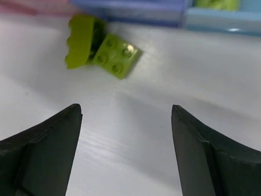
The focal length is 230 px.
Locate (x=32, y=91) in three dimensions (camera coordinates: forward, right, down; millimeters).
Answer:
(244, -103, -7)

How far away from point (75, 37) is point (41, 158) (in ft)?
0.421

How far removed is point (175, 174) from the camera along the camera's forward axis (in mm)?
227

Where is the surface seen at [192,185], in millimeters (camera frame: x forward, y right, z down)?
(96, 25, 35)

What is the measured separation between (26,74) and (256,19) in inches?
8.51

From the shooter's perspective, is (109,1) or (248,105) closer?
(109,1)

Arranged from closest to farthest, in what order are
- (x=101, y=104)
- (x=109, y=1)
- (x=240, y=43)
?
(x=109, y=1)
(x=240, y=43)
(x=101, y=104)

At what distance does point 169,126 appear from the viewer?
22.1cm

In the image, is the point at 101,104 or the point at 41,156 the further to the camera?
the point at 101,104

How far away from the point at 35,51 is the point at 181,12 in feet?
0.538

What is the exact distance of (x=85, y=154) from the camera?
24.3 cm

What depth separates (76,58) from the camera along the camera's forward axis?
19.6cm

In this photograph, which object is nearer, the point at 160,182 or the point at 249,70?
the point at 249,70

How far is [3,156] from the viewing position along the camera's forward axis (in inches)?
2.67

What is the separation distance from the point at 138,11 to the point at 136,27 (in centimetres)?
6.2

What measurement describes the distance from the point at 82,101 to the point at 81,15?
0.284 ft

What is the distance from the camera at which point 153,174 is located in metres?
0.231

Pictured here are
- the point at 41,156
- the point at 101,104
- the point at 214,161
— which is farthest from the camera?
the point at 101,104

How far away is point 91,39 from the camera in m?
0.193

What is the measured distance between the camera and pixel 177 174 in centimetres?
22.6

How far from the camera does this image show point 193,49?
0.673 ft

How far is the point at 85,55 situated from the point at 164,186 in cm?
14.6

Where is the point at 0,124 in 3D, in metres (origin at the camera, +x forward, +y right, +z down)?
(0.258, -0.143, 0.029)
